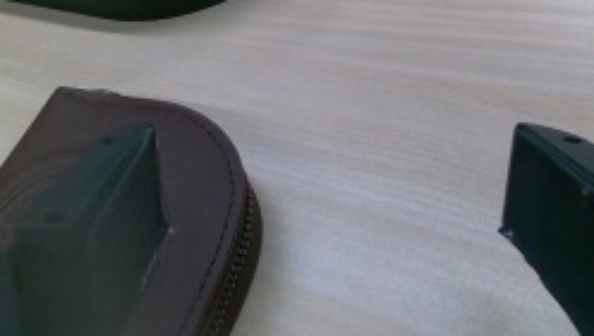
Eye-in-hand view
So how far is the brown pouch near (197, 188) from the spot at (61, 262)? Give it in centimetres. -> roughly 7.7 cm
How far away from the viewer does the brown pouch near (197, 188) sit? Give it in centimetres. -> 14.5 cm or so.
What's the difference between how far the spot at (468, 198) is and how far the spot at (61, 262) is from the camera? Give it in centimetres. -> Around 8.7 cm deeper.
